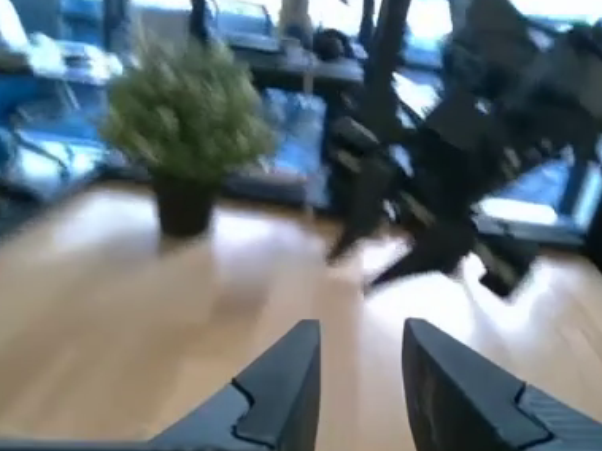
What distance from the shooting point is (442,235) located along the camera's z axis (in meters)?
0.37

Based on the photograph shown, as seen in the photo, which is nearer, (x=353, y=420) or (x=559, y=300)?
(x=353, y=420)

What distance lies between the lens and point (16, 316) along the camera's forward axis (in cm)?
45.3

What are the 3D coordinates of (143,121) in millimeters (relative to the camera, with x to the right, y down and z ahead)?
(-160, -106, 537)

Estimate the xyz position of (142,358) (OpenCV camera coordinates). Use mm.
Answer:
(-131, 110, 422)

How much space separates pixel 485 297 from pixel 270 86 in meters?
0.77

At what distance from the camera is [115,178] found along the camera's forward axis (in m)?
0.81

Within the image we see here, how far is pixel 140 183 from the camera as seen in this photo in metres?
0.81

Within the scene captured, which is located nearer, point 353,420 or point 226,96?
point 353,420

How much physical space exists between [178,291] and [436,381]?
18.57 inches

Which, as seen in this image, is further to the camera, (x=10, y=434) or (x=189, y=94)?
(x=189, y=94)

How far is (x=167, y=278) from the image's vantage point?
54.8cm

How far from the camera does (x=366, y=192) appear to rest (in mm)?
403

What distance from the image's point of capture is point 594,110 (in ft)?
1.13

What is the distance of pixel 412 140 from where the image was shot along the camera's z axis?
387 mm

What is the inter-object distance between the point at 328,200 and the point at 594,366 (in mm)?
421

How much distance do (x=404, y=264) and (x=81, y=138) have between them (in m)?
3.28

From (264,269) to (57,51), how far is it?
2.08m

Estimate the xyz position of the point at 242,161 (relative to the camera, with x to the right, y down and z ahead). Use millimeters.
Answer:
(-63, -69, 564)

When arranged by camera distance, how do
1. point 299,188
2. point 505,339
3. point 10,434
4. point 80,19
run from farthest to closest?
1. point 80,19
2. point 299,188
3. point 505,339
4. point 10,434

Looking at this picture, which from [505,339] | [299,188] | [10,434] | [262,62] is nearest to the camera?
[10,434]

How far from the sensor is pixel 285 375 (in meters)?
0.07

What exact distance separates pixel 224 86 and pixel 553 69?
1.028 ft
